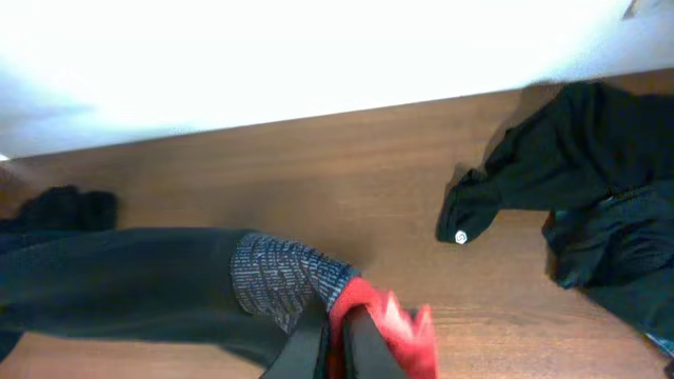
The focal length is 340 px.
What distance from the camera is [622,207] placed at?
0.454 m

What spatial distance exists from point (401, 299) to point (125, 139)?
0.734 meters

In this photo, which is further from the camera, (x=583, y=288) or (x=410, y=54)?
(x=410, y=54)

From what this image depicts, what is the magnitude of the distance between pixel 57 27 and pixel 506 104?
0.777 metres

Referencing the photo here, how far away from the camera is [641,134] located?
47.5 cm

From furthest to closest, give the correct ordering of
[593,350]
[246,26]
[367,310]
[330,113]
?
[330,113] > [246,26] > [593,350] > [367,310]

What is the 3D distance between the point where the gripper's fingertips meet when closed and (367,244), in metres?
0.495

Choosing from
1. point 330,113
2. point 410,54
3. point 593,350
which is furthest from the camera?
point 330,113

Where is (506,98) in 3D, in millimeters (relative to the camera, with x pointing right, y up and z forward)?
(327, 172, 646)

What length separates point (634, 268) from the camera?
413mm

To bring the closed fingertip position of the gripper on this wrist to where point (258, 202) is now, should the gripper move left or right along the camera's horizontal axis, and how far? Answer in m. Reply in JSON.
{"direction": "left", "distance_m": 0.147}

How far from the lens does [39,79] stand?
0.641 metres

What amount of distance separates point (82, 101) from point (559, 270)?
91.5cm

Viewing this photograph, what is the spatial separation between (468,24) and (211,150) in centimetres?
55.8

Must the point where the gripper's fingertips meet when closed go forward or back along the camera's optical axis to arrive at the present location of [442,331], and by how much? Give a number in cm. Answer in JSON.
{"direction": "forward", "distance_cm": 40.5}

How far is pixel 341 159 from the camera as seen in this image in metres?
0.668

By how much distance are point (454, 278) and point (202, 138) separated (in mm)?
603

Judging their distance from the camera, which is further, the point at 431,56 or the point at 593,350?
the point at 431,56

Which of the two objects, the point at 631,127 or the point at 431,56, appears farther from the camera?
the point at 431,56

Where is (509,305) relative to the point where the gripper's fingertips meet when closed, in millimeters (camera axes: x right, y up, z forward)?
(255, -136, 400)

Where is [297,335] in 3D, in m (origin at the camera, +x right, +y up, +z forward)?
(-0.007, -0.029, 0.068)

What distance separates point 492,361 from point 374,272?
20.5 cm

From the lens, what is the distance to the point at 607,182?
0.476 meters

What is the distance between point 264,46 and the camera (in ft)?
1.871

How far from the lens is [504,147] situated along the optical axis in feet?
1.887

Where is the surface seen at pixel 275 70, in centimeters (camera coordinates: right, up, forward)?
(-10.6, 21.5, 61.6)

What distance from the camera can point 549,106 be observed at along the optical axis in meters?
0.557
